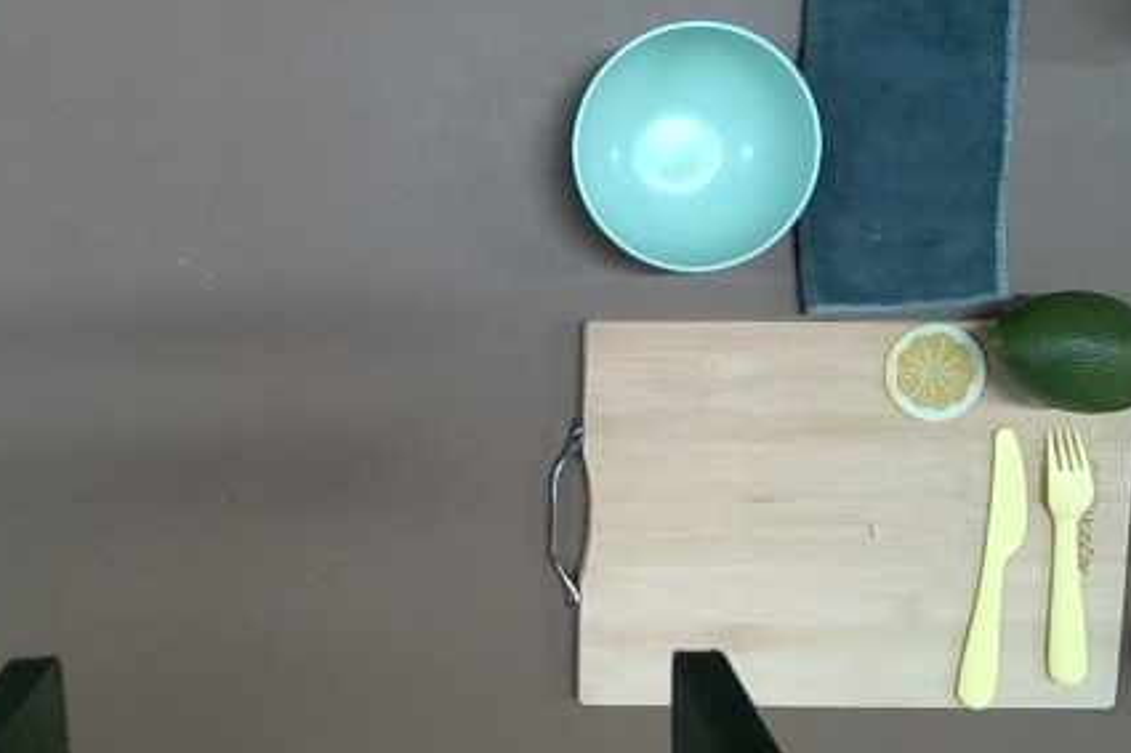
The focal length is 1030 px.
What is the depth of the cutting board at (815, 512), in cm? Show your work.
Physical size ≈ 32.5 cm
Opposite edges: (590, 510), (1130, 516)
Size in the image = √((1130 - 590)² + (516 - 510)²) = 540 px
Depth = focal length · physical size / size in the image = 1030 · 32.5 / 540 = 62.0 cm
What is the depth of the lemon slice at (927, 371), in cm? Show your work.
Physical size ≈ 5.8 cm
Opposite edges: (887, 371), (985, 371)
Size in the image = 985 - 887 = 98 px
Depth = focal length · physical size / size in the image = 1030 · 5.8 / 98 = 61.0 cm
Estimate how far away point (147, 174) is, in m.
0.606
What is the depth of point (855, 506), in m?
0.611
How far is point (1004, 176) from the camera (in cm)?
59.9
